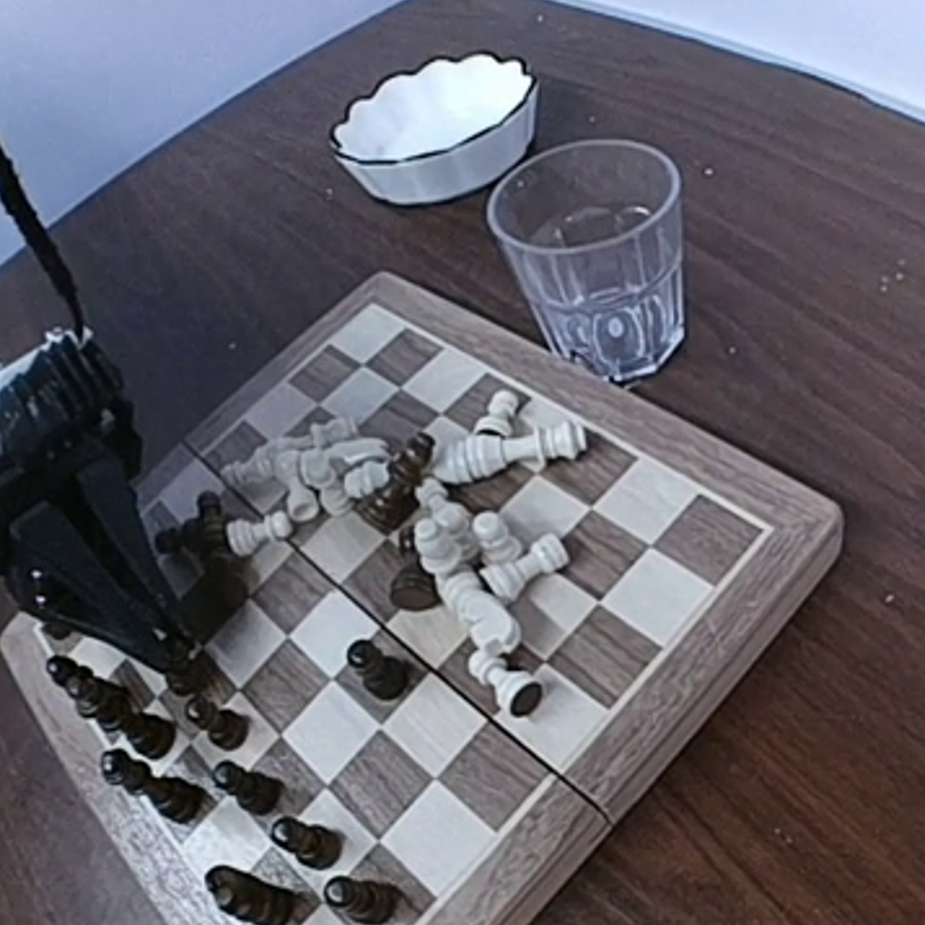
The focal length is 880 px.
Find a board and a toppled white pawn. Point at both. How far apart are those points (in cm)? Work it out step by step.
Board: pixel (470, 807), depth ≈ 28.7 cm
Toppled white pawn: pixel (506, 576), depth ≈ 31.8 cm
Offset in the image plane ≈ 7.8 cm
Depth offset = 31.8 - 28.7 = 3.1 cm
Straight-line distance = √(offset in the image plane² + depth offset²) = √(7.8² + 3.1²) = 8.4 cm
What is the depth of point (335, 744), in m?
0.31
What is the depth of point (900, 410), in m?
0.38
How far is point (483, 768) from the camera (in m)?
0.29
